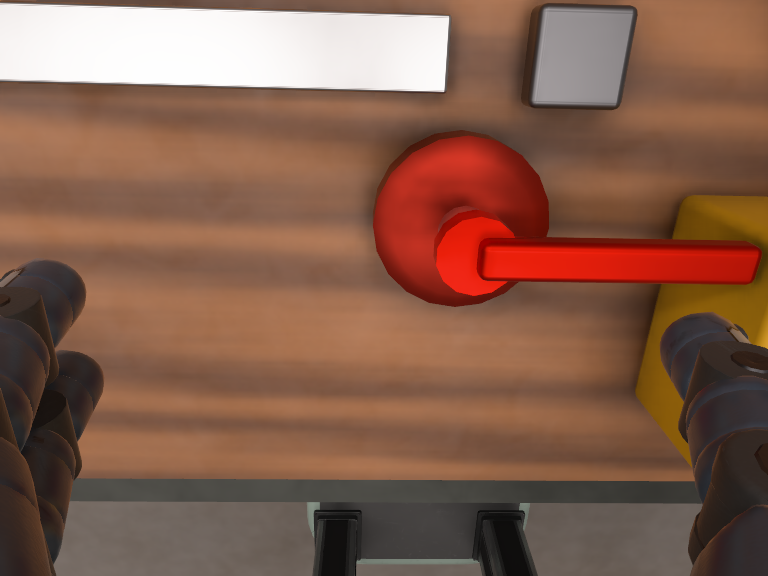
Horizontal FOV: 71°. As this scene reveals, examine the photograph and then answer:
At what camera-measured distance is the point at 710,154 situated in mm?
286

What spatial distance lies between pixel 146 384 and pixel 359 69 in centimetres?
22.5

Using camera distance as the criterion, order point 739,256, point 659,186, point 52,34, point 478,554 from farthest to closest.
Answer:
1. point 478,554
2. point 659,186
3. point 52,34
4. point 739,256

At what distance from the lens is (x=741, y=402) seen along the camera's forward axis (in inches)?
3.62

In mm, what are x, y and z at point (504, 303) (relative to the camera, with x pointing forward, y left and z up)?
(317, -71, -9)

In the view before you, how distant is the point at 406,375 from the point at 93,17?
24.6 cm

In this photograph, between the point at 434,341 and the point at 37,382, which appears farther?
the point at 434,341

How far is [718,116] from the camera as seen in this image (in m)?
0.278

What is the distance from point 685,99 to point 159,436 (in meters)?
0.361

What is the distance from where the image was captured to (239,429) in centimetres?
34.8

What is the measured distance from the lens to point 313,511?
1155 millimetres

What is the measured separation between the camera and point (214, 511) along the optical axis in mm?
1486

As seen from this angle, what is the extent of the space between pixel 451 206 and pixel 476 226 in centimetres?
3.8

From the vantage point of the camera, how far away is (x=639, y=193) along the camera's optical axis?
0.293 m

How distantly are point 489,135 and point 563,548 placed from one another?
160.3 cm

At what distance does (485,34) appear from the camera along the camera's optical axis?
26.1cm

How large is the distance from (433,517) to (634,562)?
0.827 m

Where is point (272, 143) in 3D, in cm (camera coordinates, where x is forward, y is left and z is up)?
(27.9, 5.7, 7.4)

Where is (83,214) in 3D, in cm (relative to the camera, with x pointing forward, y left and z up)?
(29.1, 16.2, 4.0)

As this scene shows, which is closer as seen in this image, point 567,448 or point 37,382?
point 37,382

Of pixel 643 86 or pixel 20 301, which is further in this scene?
pixel 643 86

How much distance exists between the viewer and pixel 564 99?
0.834ft

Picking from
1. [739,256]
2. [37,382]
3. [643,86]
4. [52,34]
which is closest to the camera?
[37,382]
